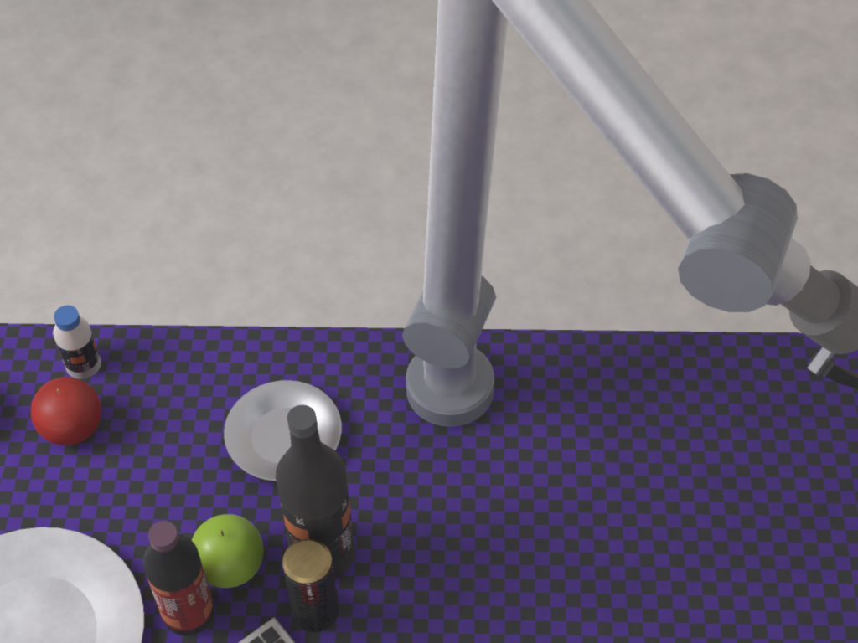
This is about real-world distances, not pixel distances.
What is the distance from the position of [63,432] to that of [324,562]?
15.81 inches

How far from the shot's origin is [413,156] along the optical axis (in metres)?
3.294

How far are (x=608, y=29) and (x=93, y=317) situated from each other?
1931 mm

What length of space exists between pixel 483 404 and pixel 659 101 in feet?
2.179

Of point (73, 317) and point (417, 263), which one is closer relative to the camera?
point (73, 317)

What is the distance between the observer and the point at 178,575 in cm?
165.4

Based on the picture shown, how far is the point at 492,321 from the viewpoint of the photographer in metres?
3.041

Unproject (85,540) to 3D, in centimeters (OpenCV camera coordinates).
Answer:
(-40.3, 25.7, 181.9)

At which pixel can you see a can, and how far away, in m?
(311, 584), 1.663 m

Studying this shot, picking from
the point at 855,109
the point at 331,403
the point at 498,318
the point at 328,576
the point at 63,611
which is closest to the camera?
the point at 328,576

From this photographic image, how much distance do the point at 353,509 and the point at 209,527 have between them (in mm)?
184

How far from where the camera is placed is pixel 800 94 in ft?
11.094

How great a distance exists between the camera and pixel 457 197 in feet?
5.208

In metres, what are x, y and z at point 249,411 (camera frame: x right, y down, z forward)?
(-0.224, 0.112, 1.927)

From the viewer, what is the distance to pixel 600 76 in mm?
1317

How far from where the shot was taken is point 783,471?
6.162 ft

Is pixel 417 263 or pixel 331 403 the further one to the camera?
pixel 417 263

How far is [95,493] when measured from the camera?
1.875 meters
